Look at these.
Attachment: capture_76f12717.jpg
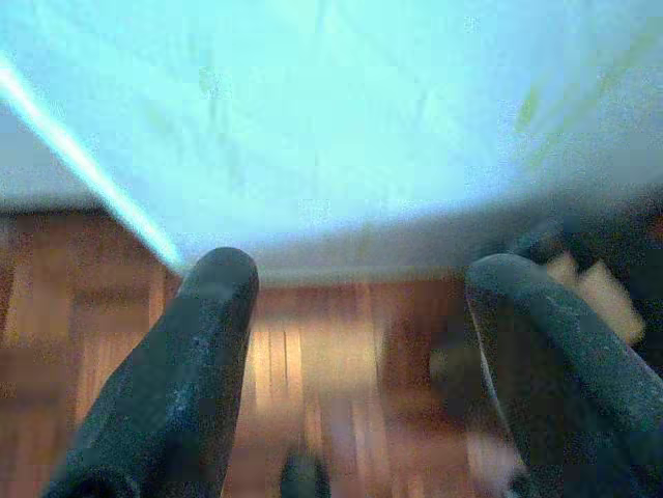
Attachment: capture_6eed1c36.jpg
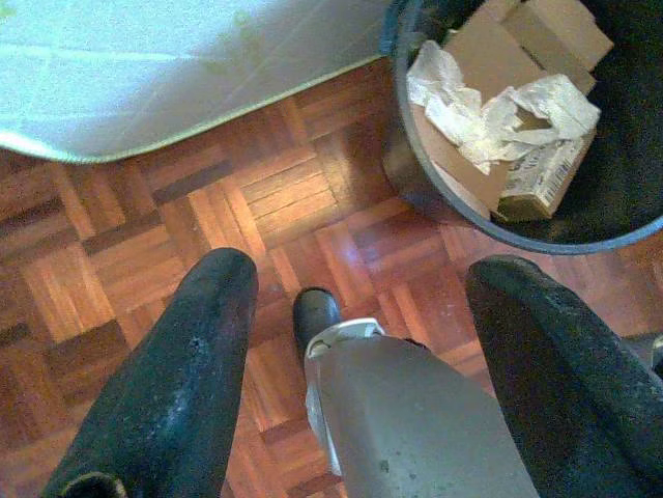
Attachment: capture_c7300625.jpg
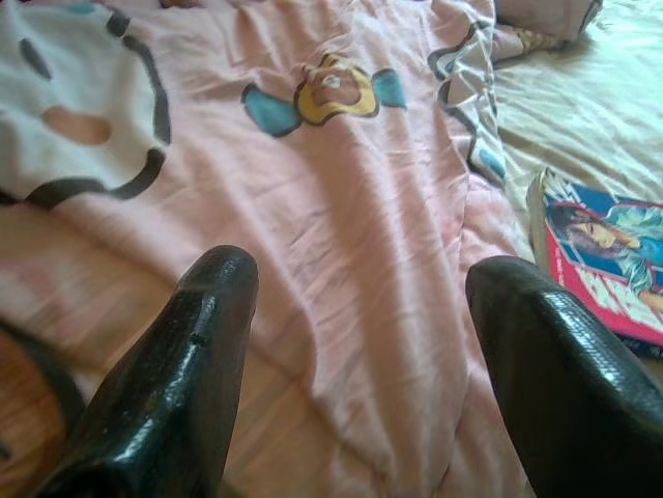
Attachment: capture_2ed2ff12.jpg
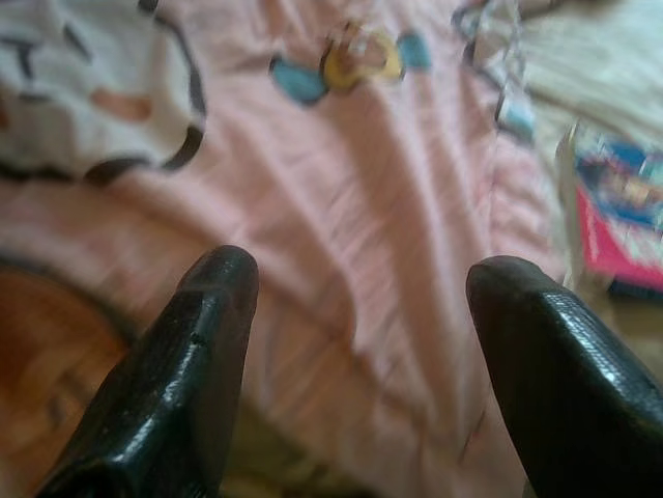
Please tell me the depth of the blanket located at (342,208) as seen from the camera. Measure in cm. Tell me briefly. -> 25.3 centimetres, roughly.
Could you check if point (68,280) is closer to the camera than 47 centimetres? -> Yep
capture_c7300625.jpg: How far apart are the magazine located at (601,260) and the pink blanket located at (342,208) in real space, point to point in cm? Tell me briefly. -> Straight line: 19.3 centimetres.
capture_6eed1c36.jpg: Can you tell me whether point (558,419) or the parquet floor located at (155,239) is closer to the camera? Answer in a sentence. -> Point (558,419) is the nearer one.
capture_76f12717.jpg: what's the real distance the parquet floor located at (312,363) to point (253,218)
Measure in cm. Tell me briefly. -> Looks like 28.4 centimetres.
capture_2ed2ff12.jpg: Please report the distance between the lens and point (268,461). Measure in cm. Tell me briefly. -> Close to 25.6 centimetres.
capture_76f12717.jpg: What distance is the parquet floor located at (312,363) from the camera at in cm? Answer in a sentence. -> Its depth is about 68.6 centimetres.
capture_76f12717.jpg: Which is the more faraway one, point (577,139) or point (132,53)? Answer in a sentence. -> Point (577,139) is further away.
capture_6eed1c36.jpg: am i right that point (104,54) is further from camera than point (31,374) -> Nope
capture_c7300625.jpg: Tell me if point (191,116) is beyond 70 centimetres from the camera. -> Nope
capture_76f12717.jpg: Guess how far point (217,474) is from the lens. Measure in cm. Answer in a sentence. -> It's 7.2 centimetres away.
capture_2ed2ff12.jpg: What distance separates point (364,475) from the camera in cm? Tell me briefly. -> Looks like 23.1 centimetres.
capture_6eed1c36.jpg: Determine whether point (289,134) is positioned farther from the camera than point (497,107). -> Yep
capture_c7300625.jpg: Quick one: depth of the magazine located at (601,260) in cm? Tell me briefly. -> Approximately 29.8 centimetres.
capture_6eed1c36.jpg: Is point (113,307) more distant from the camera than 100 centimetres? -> Nope
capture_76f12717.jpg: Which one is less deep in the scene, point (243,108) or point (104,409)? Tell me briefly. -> Point (104,409).
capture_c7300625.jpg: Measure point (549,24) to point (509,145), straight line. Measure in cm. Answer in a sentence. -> My estimate is 29.0 centimetres.
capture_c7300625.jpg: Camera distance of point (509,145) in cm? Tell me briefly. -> 40.0 centimetres or so.
